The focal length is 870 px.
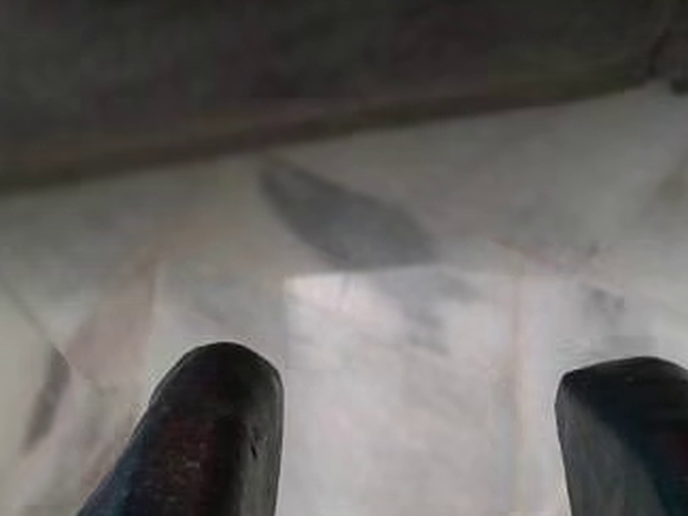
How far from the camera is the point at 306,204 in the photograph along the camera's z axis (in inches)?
29.88

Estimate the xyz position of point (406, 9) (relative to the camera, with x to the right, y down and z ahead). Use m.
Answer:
(0.025, -0.098, 0.353)

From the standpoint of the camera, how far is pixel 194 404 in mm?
78

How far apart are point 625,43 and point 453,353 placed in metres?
0.342

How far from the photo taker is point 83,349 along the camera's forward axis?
813 mm

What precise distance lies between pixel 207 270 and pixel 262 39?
43.9 cm

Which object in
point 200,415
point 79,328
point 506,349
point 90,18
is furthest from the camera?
point 79,328

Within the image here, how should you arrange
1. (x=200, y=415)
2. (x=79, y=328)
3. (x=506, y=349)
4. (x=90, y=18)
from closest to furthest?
(x=200, y=415) < (x=90, y=18) < (x=506, y=349) < (x=79, y=328)

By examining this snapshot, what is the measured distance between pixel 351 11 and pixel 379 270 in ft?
1.264

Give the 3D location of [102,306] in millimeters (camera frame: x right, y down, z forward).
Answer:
(-227, 48, 813)

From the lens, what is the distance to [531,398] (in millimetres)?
670

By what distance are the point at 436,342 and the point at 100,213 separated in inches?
13.77

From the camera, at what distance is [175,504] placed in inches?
2.53

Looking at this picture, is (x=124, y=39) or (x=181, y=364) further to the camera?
(x=124, y=39)

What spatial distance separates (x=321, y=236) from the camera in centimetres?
74.9

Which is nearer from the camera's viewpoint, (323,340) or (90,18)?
(90,18)

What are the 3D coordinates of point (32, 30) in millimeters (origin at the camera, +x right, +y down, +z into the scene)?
(-127, -92, 363)

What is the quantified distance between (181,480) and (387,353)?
650 millimetres

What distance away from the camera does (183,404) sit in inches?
3.08

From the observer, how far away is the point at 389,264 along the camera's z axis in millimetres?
722

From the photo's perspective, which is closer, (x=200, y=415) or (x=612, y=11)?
(x=200, y=415)

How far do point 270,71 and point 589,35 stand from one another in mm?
141

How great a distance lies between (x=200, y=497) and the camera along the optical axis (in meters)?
0.065
